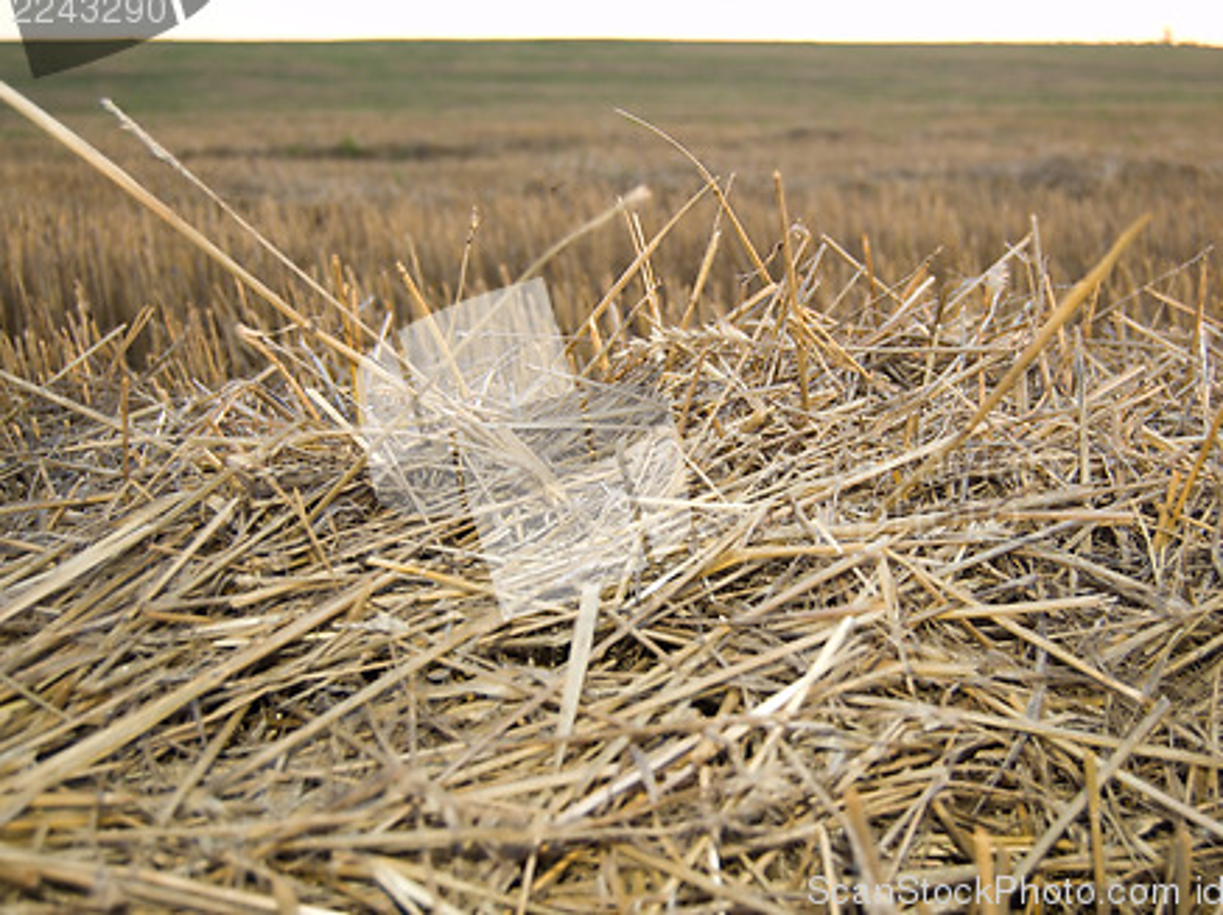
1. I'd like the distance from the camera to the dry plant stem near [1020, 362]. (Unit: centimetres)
57.4 centimetres or so.
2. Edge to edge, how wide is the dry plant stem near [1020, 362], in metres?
0.006 metres wide.
